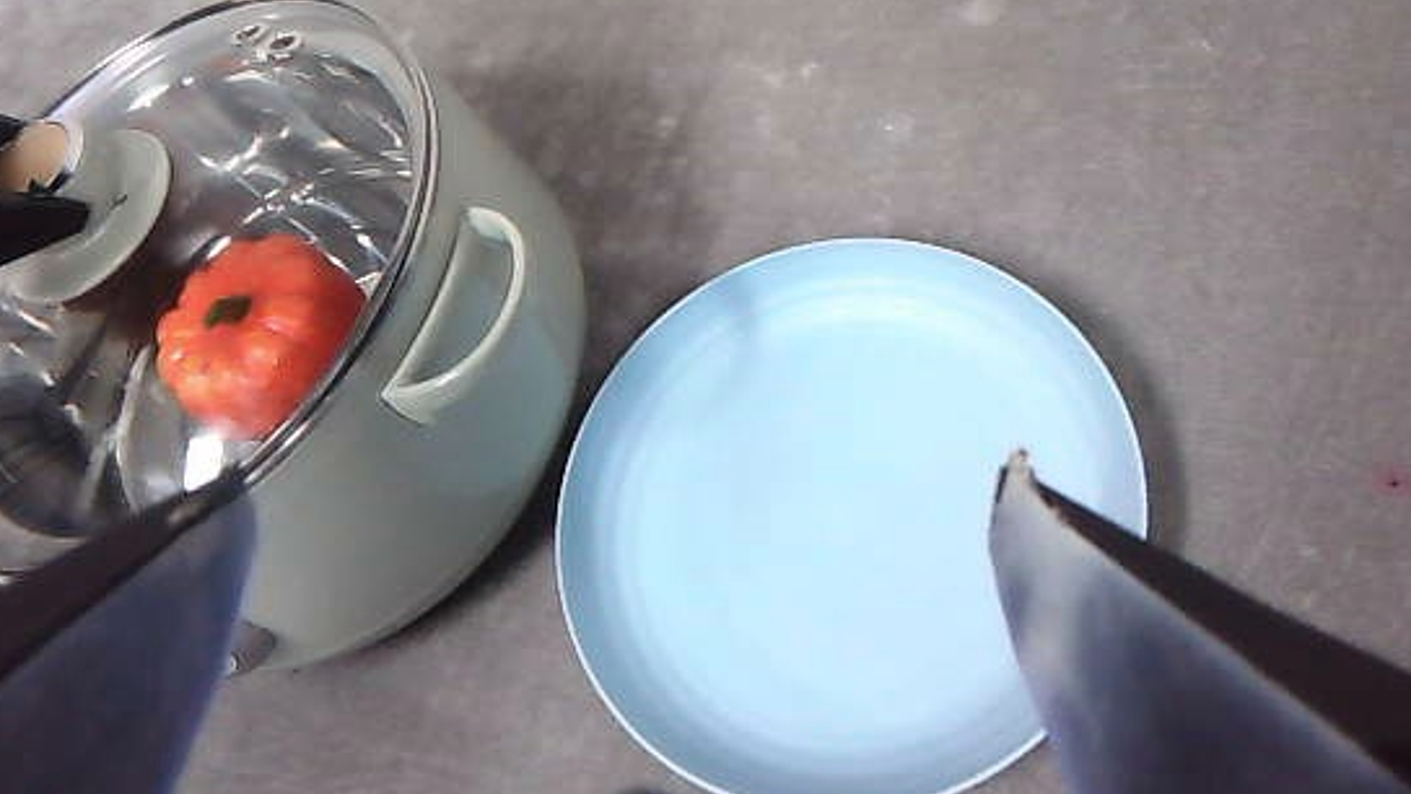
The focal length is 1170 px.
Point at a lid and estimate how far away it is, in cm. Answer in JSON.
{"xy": [268, 118], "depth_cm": 49.9}
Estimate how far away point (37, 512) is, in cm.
42.8
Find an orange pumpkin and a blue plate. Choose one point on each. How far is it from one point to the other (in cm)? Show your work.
Orange pumpkin: pixel (260, 320), depth ≈ 43.1 cm
Blue plate: pixel (779, 585), depth ≈ 40.5 cm
Difference in the image plane ≈ 20.8 cm
Depth difference = 43.1 - 40.5 = 2.6 cm
Straight-line distance = sqrt(difference in the image plane^2 + depth difference^2) = sqrt(20.8^2 + 2.6^2) = 21.0 cm
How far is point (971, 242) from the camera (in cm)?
44.4
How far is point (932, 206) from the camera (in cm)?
45.9
